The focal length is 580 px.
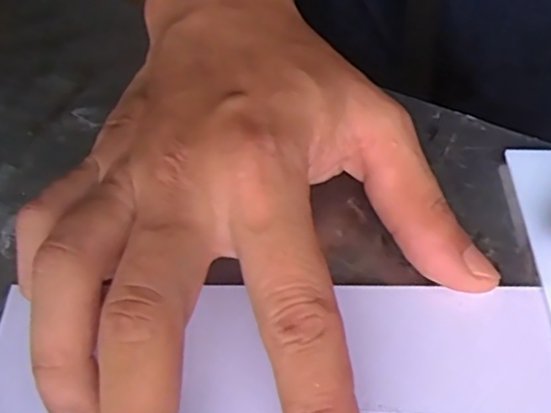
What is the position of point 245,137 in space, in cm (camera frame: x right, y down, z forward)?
(-0.8, -1.9, 15.6)

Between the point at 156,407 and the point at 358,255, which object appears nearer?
the point at 156,407

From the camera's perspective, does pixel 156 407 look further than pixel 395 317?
No

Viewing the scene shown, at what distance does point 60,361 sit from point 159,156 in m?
0.06

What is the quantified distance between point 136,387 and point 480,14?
428mm

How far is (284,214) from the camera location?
152 millimetres

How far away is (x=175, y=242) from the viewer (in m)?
0.15

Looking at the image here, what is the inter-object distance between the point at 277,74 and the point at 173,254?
0.215 feet

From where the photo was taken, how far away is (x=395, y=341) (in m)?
0.17

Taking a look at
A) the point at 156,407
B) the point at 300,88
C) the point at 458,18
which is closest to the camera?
the point at 156,407

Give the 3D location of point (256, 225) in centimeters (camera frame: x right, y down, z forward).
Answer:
(-0.5, 0.5, 15.1)

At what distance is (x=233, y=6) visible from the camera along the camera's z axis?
192 millimetres

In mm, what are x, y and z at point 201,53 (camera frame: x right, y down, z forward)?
(-24, -50, 187)

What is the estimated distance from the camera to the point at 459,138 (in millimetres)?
219

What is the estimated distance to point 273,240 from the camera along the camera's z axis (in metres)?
0.15

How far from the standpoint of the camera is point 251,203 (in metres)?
0.15

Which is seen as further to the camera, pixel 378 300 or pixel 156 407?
pixel 378 300

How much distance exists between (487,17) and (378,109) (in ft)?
1.09

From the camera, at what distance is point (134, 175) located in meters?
0.16

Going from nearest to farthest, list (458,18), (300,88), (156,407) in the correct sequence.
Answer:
(156,407) < (300,88) < (458,18)

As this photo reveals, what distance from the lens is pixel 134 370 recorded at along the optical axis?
13.3 cm

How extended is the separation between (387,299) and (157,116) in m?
0.09

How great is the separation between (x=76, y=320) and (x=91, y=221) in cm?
2.6
